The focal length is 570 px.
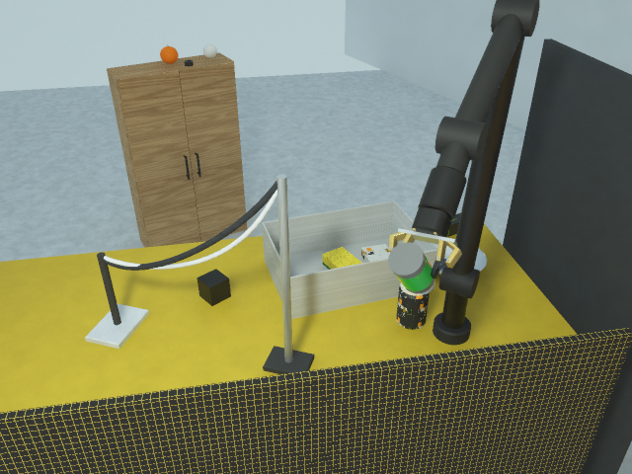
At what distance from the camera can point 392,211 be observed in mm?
1606

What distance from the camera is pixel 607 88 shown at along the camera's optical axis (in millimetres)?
1292

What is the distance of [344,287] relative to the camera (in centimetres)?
135.3

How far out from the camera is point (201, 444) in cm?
107.4

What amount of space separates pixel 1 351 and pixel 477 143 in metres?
1.093

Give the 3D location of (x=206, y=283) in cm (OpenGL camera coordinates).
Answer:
(-26.3, -11.3, -137.7)

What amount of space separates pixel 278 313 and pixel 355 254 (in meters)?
0.319

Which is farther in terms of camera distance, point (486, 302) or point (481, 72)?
point (486, 302)

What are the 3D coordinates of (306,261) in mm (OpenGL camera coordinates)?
(-25, -66, -1551)

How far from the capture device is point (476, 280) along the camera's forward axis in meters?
1.214

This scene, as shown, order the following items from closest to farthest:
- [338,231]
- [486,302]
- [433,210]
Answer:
[433,210] → [486,302] → [338,231]

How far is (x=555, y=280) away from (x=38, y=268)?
1409 millimetres

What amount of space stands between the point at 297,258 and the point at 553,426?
0.740 metres

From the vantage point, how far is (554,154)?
5.000 ft

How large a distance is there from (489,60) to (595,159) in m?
0.547

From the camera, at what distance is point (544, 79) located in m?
1.535

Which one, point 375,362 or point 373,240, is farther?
point 373,240

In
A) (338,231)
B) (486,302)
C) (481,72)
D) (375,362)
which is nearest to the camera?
(481,72)

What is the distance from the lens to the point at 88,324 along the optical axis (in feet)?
4.393

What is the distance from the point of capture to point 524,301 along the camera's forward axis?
1.404m

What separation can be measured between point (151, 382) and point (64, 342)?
257 millimetres

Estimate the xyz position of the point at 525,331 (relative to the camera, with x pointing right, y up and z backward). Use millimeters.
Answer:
(482, -217, -1313)
